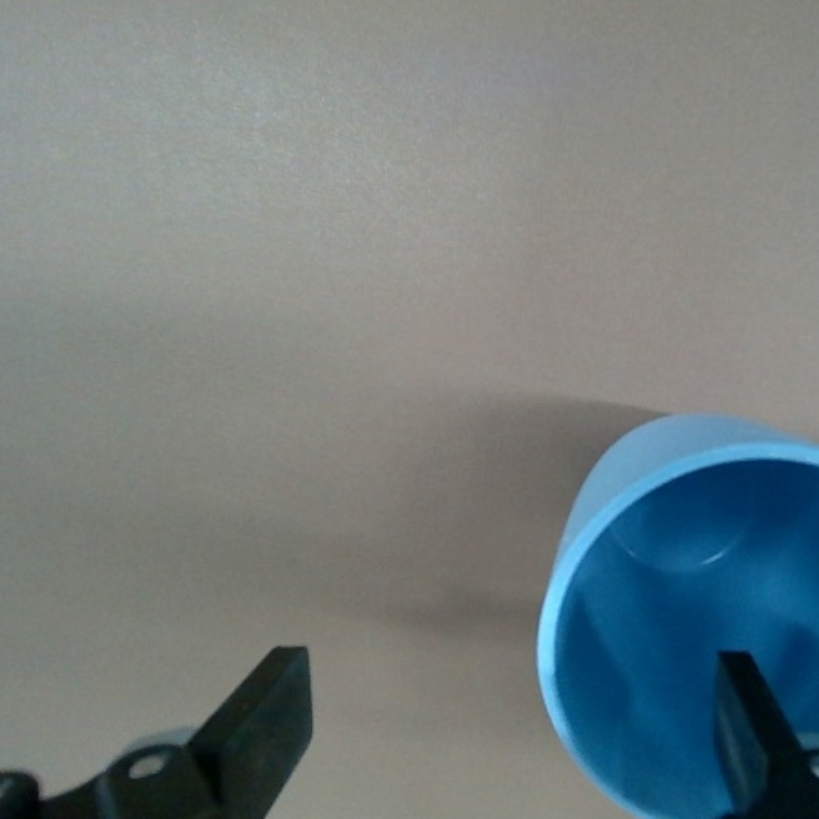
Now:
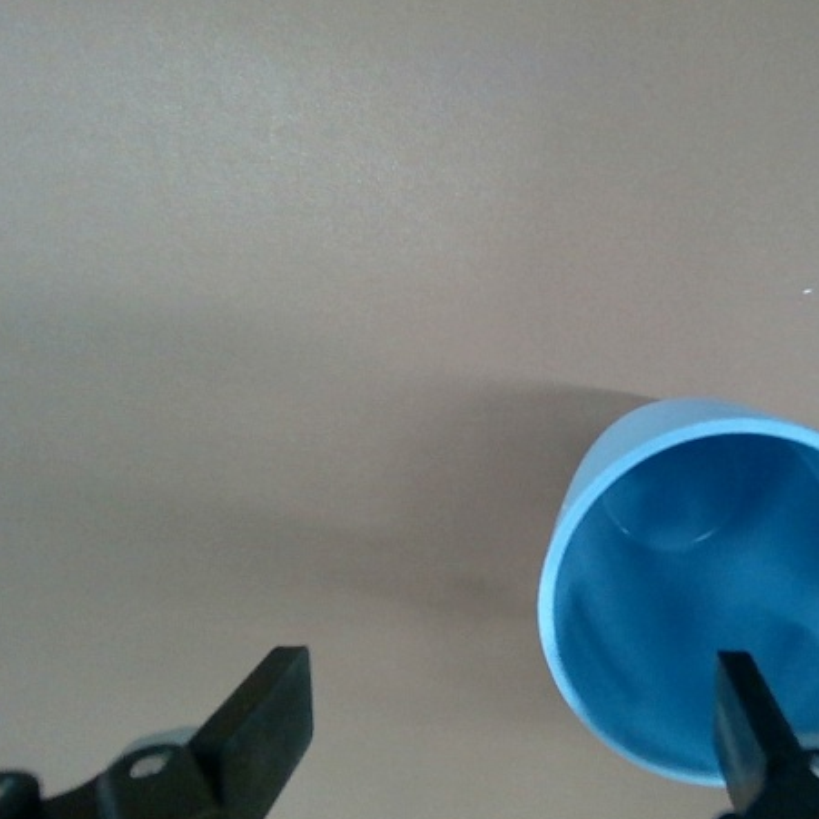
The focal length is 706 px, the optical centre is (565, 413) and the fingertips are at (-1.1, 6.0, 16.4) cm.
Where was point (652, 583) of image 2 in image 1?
[661, 607]
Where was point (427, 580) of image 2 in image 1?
[423, 596]
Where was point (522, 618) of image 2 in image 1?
[522, 638]
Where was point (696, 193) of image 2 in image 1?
[705, 195]
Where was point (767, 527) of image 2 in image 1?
[784, 548]
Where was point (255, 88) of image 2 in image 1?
[237, 83]
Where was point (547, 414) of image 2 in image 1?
[548, 427]
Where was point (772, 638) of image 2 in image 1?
[793, 665]
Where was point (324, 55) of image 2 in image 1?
[310, 49]
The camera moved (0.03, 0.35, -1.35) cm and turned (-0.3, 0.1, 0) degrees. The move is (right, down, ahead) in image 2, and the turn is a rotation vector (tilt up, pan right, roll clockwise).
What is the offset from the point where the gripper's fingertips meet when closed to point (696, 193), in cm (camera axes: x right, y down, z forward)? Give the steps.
Same point in image 1: (705, 195)
Lens distortion: small
Without the rotation = (705, 195) rotated by (0.3, -0.1, 0) degrees = (704, 191)
Parallax in x = 704 - 696 = 8 px, too small to triangulate
Depth by eye ≈ 22.8 cm
Right of the camera = (x - centre x) · depth / focal length = (696 - 565) · 22.8 / 706 = 4.2 cm
Down from the camera = (y - centre y) · depth / focal length = (193 - 413) · 22.8 / 706 = -7.1 cm
Offset = (right, down, depth) - fingertips = (4.2, -7.1, 22.8) - (-1.1, 6.0, 16.4) = (5.3, -13.1, 6.4) cm
Is that point where the fingertips would close? no
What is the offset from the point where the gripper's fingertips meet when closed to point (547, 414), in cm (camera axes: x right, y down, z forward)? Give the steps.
Same point in image 1: (548, 427)
Lens distortion: small
Without the rotation = (548, 427) rotated by (0.3, -0.1, 0) degrees = (547, 423)
Parallax in y = 423 - 414 = 9 px, too small to triangulate
Depth by eye ≈ 24.1 cm
Right of the camera = (x - centre x) · depth / focal length = (547 - 565) · 24.1 / 706 = -0.6 cm
Down from the camera = (y - centre y) · depth / focal length = (414 - 413) · 24.1 / 706 = 0.0 cm
Offset = (right, down, depth) - fingertips = (-0.6, 0.0, 24.1) - (-1.1, 6.0, 16.4) = (0.5, -6.0, 7.7) cm
Is that point where the fingertips would close? no
